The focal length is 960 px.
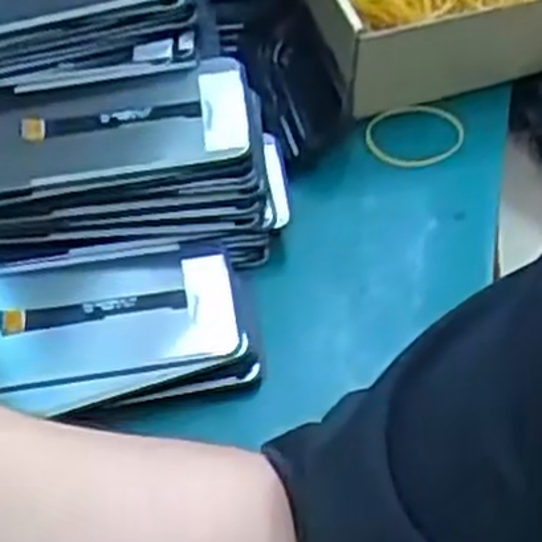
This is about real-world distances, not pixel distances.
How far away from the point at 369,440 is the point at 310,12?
0.322 metres

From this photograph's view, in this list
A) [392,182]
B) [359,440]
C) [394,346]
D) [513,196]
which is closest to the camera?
[359,440]

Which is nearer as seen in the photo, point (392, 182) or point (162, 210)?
point (162, 210)

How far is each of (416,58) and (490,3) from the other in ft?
0.198

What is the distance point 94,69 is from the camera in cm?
54.8

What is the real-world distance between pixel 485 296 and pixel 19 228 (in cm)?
27.6

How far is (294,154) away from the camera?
0.590 meters

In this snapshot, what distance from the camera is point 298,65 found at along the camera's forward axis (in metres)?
0.577

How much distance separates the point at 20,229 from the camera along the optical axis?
1.716 feet

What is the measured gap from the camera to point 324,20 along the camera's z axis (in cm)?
57.0

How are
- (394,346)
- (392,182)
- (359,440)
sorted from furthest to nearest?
1. (392,182)
2. (394,346)
3. (359,440)

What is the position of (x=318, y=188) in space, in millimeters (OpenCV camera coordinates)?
(29, -48, 585)

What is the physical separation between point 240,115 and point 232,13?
0.141 m

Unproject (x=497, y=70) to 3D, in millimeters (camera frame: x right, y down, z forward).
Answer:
(145, -127, 635)

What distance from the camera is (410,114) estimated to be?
63.0cm

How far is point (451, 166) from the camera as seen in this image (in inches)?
23.79

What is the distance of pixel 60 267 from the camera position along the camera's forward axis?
20.83 inches

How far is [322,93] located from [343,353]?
0.158 metres

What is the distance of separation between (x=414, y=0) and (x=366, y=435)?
353mm

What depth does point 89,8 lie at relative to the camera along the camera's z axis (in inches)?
21.07

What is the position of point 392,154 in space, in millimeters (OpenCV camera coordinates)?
(76, -71, 609)

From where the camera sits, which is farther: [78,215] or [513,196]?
[513,196]

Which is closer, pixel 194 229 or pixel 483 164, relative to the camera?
pixel 194 229
